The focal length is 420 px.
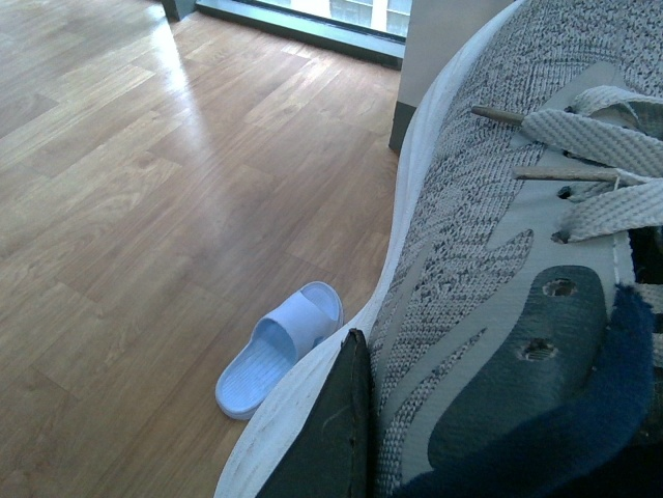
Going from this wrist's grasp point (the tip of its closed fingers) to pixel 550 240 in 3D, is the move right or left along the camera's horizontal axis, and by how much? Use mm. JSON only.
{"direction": "right", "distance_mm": 33}

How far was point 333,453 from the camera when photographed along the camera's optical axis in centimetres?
6.2

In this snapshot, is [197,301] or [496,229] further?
[197,301]

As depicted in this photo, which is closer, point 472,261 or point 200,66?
point 472,261

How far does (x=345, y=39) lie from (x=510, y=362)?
1313 millimetres

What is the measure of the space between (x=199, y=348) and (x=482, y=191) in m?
0.62

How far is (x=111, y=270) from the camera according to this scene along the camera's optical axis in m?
0.74

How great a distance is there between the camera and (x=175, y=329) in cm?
66.3

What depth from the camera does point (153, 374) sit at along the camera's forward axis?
620 millimetres

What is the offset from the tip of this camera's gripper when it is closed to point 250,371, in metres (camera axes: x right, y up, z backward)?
(-0.127, -0.150, -0.501)

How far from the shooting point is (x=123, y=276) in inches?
28.73

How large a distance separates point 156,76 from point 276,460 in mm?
1314

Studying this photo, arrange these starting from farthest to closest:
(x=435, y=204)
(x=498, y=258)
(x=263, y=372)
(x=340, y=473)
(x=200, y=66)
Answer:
(x=200, y=66) > (x=263, y=372) > (x=435, y=204) > (x=498, y=258) > (x=340, y=473)

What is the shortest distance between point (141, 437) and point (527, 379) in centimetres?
63.0

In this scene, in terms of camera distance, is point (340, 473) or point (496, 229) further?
point (496, 229)

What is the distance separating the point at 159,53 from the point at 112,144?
46.8 cm

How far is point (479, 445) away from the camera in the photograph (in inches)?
2.37

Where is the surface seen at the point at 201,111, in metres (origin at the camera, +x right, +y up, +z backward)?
(-0.335, 0.370, -1.064)

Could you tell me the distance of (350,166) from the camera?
908 millimetres

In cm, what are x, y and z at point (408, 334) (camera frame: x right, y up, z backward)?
(1.5, -1.6, -8.1)

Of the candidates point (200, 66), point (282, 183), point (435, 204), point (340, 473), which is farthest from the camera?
point (200, 66)

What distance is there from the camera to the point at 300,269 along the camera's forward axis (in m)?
0.73

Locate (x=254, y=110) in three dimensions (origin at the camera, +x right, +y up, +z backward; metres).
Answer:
(-0.197, 0.370, -1.059)

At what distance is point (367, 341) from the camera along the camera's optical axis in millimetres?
95

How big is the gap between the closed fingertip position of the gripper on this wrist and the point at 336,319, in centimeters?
54.0

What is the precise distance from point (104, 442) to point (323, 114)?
0.83 meters

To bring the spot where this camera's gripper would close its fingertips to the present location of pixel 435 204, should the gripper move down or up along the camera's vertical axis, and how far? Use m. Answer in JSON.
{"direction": "up", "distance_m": 0.034}
